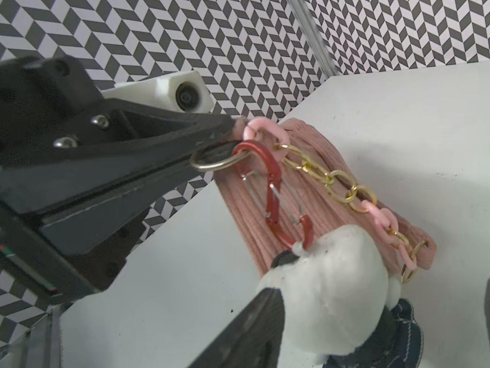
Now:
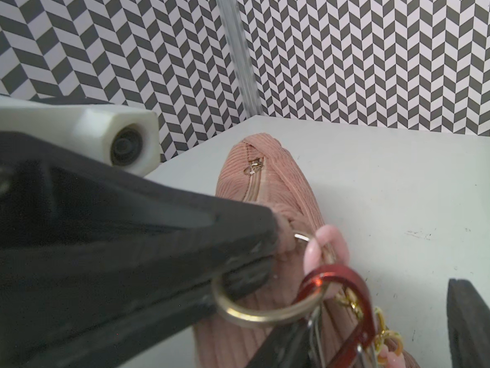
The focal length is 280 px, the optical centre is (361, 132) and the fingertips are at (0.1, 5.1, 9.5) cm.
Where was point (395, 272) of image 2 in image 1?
[416, 212]
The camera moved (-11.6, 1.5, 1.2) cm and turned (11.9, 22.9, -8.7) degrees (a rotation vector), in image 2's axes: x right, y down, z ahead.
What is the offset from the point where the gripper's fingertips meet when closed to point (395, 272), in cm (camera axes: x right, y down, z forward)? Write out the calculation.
Match in image 1: (416, 212)
Lens distortion: small
Without the rotation = (416, 212) rotated by (-11.9, -22.9, 8.7) degrees = (283, 281)
Disparity in x = 283 − 395 = -112 px
Pixels from centre = 283 − 361 = -78 px
Depth = (focal length × move right − pixels from centre × move ahead) ÷ disparity = (280 × (-11.6) − (-78) × 1.2) ÷ (-112) = (-3248 − (-93.6)) ÷ (-112) = -3154.4 ÷ (-112) = 28.2 cm
Right of the camera ≈ 3.4 cm
Down from the camera ≈ 13.1 cm
Offset = (right, down, depth) − fingertips = (3.4, 13.1, 28.2) − (0.1, 5.1, 9.5) = (3.3, 8.0, 18.7) cm
Would the fingertips close on that exact spot? no
